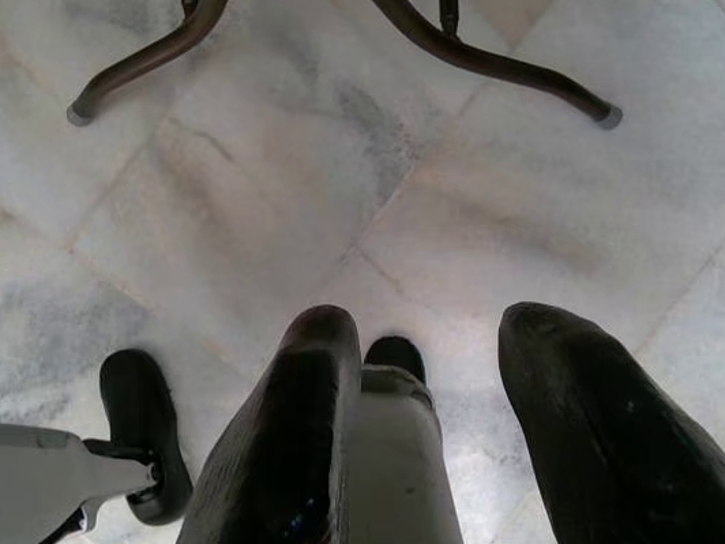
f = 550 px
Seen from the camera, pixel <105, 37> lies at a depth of 0.712 m.
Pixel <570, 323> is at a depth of 0.084 m.
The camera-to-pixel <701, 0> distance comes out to 0.678 m.
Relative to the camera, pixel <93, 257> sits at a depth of 0.674 m.
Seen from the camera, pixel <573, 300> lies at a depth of 0.638 m.
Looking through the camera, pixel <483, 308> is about 0.639 m away.
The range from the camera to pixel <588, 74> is 0.671 m.
